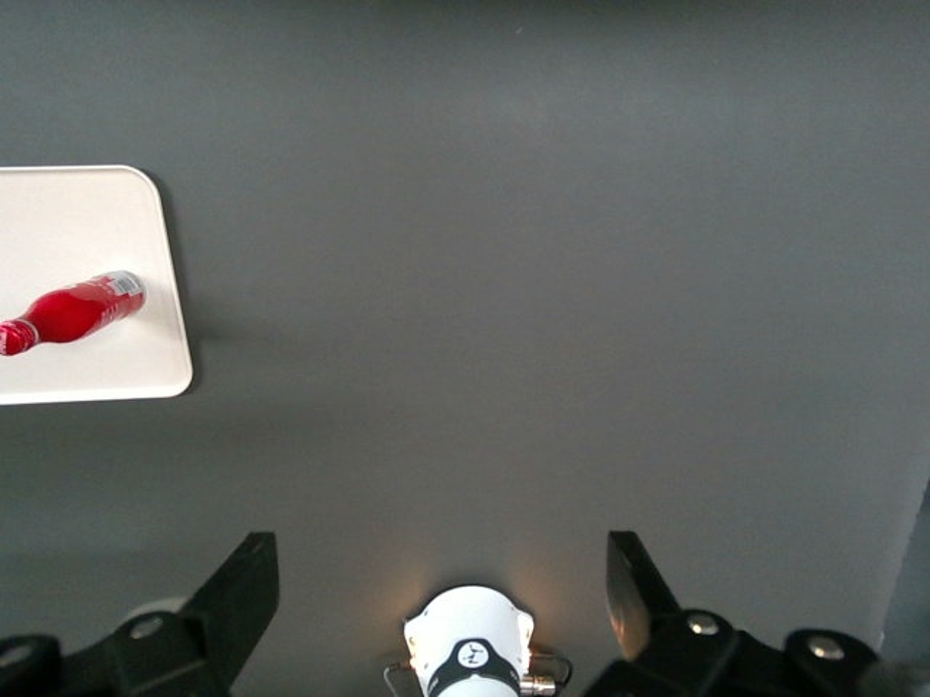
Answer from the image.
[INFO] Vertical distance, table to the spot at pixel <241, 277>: 0 inches.
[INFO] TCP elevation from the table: 21 inches.
